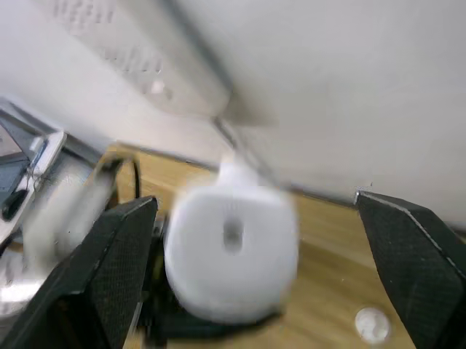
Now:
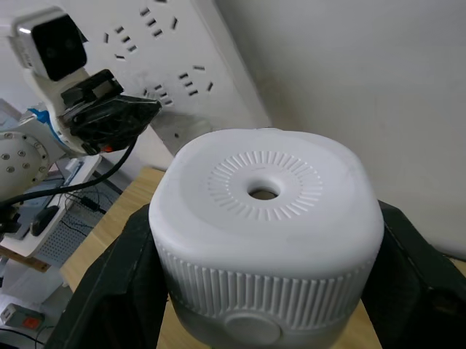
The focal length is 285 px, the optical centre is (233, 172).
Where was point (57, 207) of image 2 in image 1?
[26, 191]
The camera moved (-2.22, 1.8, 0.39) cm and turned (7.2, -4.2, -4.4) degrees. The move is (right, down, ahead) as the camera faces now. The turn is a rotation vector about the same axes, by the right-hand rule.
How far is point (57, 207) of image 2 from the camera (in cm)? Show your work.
Same point in image 1: (26, 191)
Lens distortion: too large to triangulate
Depth ≈ 97.7 cm
